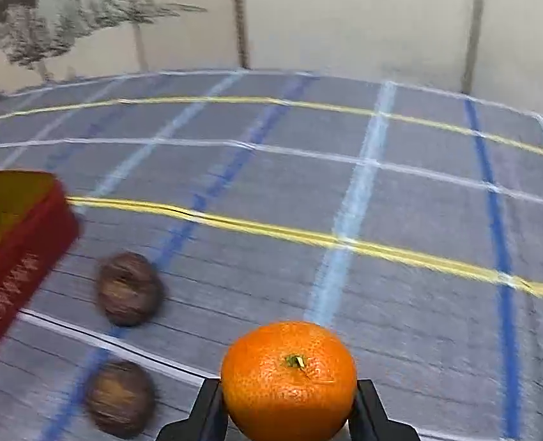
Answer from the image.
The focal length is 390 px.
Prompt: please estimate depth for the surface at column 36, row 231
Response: 22.3 centimetres.

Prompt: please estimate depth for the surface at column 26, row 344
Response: 19.2 centimetres.

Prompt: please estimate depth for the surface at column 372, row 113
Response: 39.8 centimetres.

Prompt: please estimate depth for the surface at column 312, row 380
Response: 9.3 centimetres.

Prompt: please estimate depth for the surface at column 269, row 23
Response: 79.7 centimetres.

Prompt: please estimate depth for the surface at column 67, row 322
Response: 20.4 centimetres.

